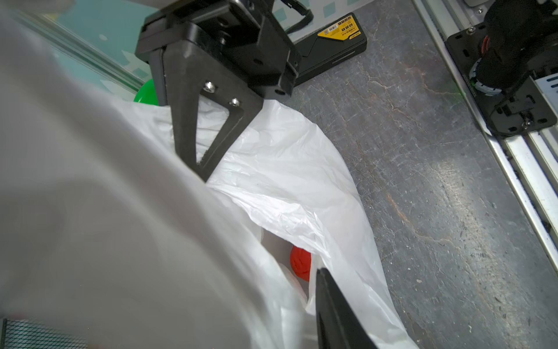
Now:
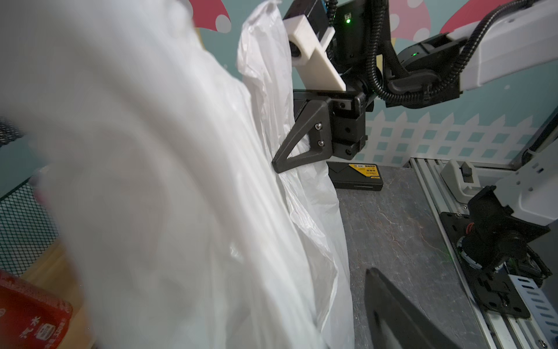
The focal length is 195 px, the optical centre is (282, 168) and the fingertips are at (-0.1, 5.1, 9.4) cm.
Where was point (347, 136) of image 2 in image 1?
[264, 70]
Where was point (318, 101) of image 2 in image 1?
[176, 47]
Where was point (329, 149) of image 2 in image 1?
[253, 99]
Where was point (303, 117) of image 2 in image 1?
[172, 95]
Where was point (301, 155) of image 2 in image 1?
[219, 137]
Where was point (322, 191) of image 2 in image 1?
[280, 141]
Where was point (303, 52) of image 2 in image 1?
out of view
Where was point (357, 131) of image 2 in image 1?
[269, 59]
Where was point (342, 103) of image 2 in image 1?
[220, 18]
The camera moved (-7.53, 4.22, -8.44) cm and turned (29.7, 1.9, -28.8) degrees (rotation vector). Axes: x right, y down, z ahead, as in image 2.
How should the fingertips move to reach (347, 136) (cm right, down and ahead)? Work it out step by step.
Match in image 1: (264, 70)
Lens distortion: small
With the camera's turn undone = (264, 70) rotated by (-29.7, -1.9, 28.8) degrees = (280, 176)
Disparity in x = 280 - 347 = -67 px
Pixels from centre = 280 - 282 = -2 px
Depth = (focal length × move right - pixels from centre × move ahead) / disparity = (195 × (-7.53) - (-2) × (-8.44)) / (-67) = (-1468.35 - 16.88) / (-67) = -1485.23 / (-67) = 22.2 cm
Right of the camera ≈ 7.4 cm
Down from the camera ≈ -3.4 cm
Offset = (right, down, depth) - fingertips = (7.4, -3.4, 22.2) - (-0.1, 5.1, 9.4) = (7.5, -8.5, 12.8) cm
Between the fingers? no
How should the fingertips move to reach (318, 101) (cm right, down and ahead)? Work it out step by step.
Match in image 1: (176, 47)
Lens distortion: small
With the camera's turn undone = (176, 47) rotated by (-29.7, -1.9, 28.8) degrees = (226, 127)
Disparity in x = 226 - 318 = -92 px
Pixels from centre = 226 - 282 = -56 px
Depth = (focal length × move right - pixels from centre × move ahead) / disparity = (195 × (-7.53) - (-56) × (-8.44)) / (-92) = (-1468.35 - 472.64) / (-92) = -1940.99 / (-92) = 21.1 cm
Right of the camera ≈ 3.9 cm
Down from the camera ≈ -6.8 cm
Offset = (right, down, depth) - fingertips = (3.9, -6.8, 21.1) - (-0.1, 5.1, 9.4) = (4.0, -11.9, 11.7) cm
Between the fingers? no
